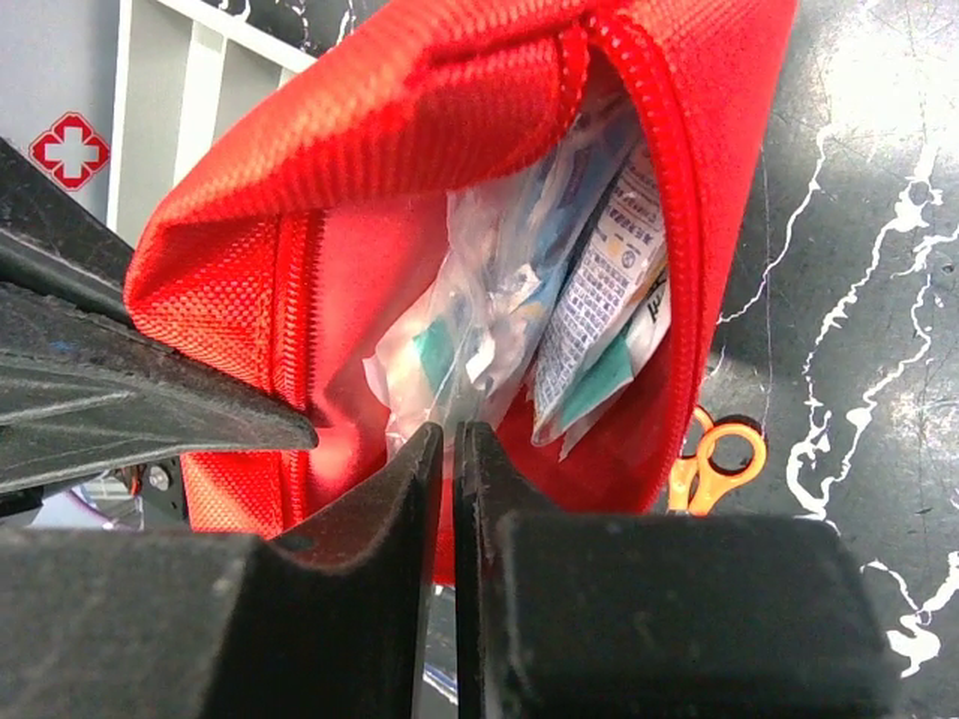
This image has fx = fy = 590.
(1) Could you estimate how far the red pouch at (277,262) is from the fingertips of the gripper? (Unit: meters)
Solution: 0.065 m
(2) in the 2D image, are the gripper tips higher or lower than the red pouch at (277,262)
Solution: lower
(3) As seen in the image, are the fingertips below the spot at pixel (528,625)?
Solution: no
